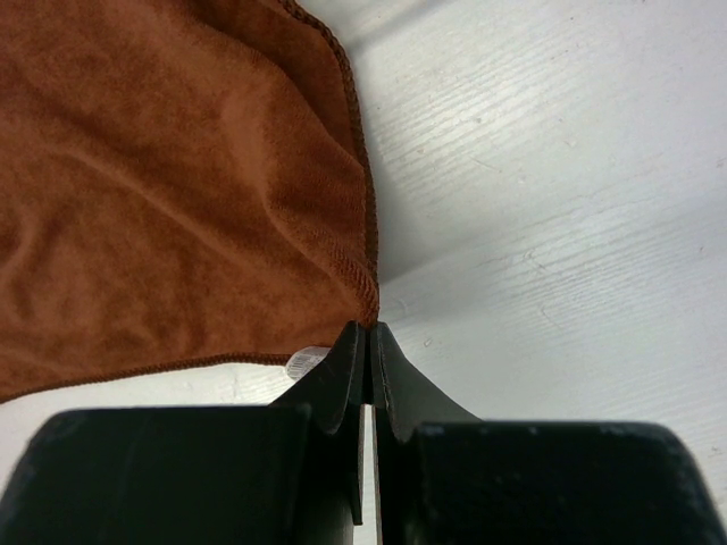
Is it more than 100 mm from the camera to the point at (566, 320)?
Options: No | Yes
Yes
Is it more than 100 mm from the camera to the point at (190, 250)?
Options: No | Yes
Yes
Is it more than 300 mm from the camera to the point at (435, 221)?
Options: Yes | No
No
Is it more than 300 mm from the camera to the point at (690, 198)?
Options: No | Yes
No
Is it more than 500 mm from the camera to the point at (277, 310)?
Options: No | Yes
No
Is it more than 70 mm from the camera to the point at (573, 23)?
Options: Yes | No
Yes
